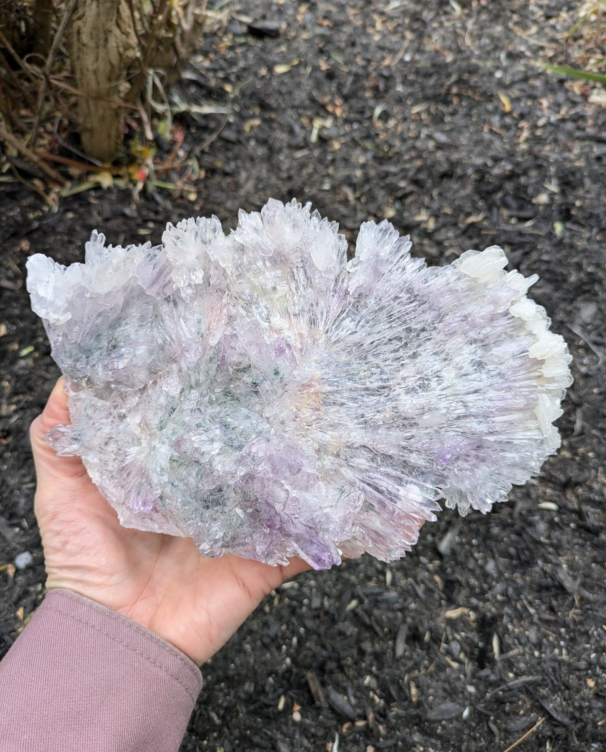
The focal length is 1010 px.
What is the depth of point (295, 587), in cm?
44.4
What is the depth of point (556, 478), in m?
0.459
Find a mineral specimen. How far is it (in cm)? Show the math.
Position in the image: (298, 384)
Endpoints: (57, 361), (558, 403)
Size in the image = √((558 − 57)² + (403 − 361)²) = 503 px
Real size ≈ 17.5 cm
Depth = focal length × real size / size in the image = 1010 × 17.5 / 503 = 35.1 cm
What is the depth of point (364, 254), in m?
0.352
